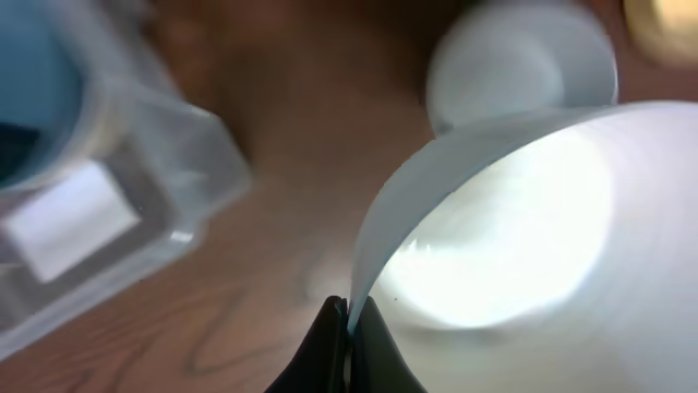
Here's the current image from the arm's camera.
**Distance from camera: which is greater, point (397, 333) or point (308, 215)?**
point (308, 215)

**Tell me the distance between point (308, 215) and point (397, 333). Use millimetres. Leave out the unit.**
179

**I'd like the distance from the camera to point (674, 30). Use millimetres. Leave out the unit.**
241

